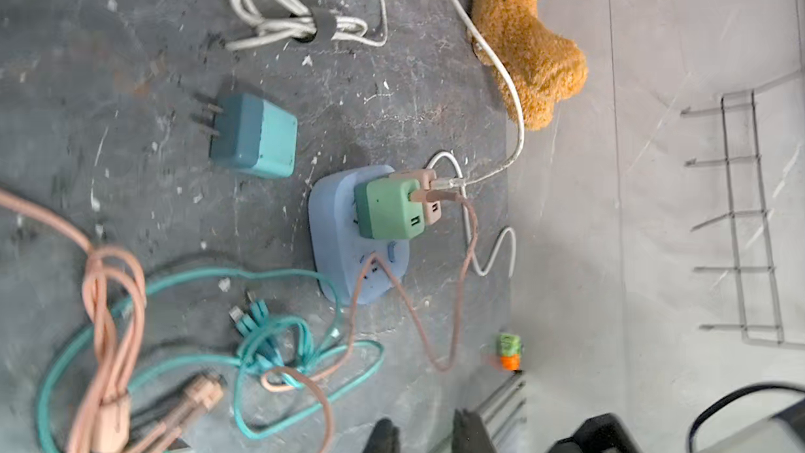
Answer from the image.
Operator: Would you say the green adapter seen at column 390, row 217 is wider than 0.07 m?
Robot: No
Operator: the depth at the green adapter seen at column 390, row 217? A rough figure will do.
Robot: 32 cm
